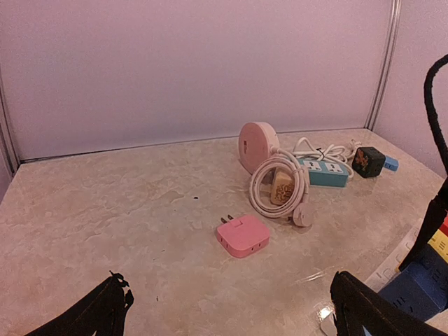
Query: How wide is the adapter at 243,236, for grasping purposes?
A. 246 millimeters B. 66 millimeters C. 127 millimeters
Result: B
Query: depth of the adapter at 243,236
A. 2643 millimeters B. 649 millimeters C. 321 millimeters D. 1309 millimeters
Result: C
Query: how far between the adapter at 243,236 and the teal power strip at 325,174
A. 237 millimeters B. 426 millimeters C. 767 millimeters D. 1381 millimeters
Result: A
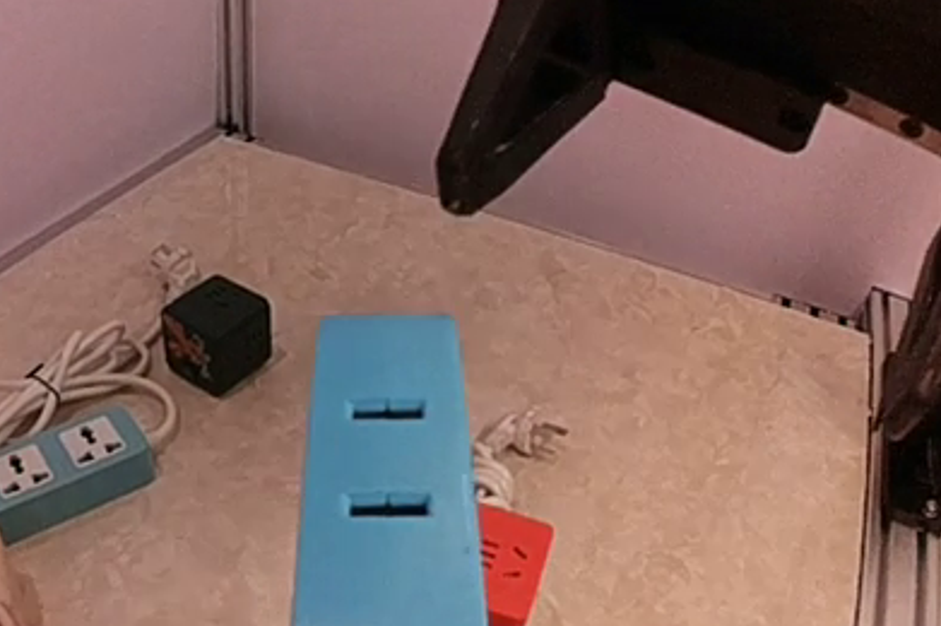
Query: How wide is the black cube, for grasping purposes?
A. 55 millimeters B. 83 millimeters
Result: B
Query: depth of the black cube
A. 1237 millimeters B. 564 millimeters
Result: B
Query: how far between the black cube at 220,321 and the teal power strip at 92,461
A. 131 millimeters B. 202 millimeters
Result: A
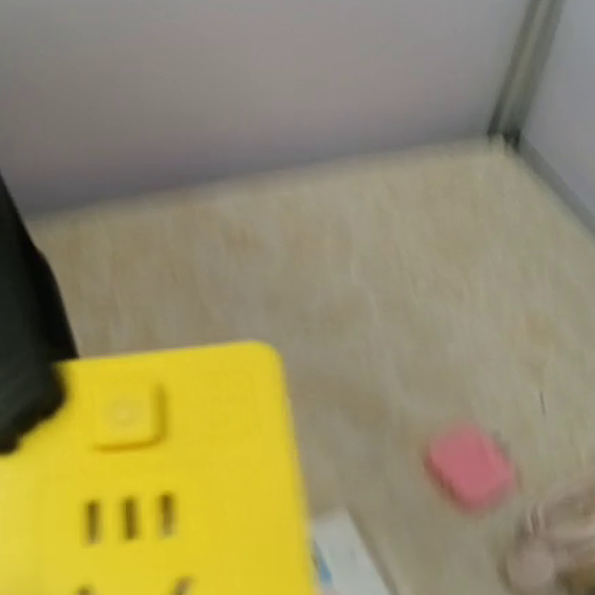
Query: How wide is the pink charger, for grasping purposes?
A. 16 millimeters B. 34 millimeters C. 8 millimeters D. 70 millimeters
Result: D
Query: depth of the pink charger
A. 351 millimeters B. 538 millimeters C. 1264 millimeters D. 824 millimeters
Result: B
